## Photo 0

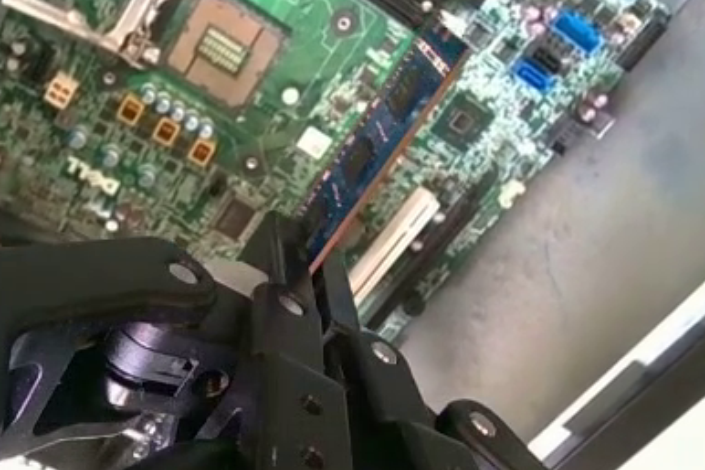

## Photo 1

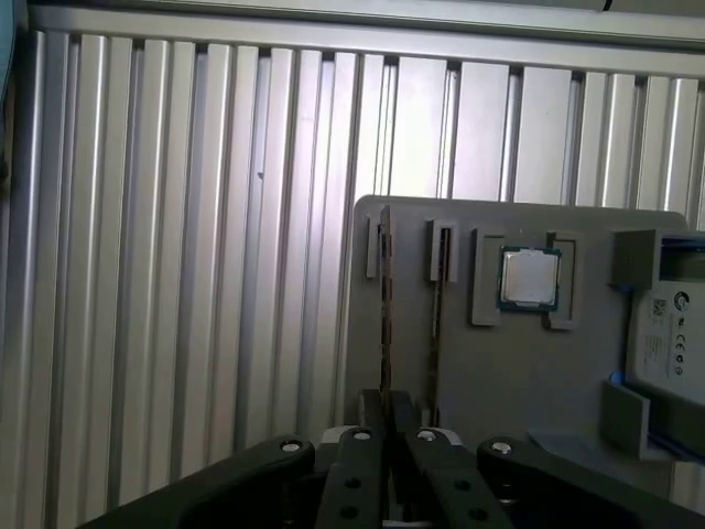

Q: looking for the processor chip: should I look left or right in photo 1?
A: Right.
